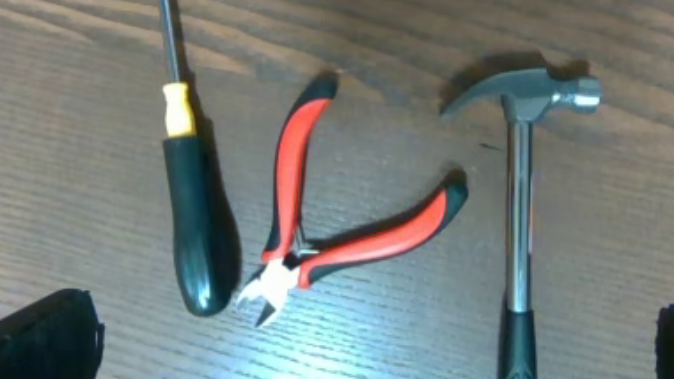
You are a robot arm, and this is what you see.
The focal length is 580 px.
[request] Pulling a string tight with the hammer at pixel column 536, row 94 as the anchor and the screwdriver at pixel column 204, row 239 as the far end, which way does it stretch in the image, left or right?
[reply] Left.
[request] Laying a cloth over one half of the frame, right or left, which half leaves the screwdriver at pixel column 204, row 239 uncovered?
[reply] Right.
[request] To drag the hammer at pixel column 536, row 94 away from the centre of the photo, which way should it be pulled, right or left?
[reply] Right.
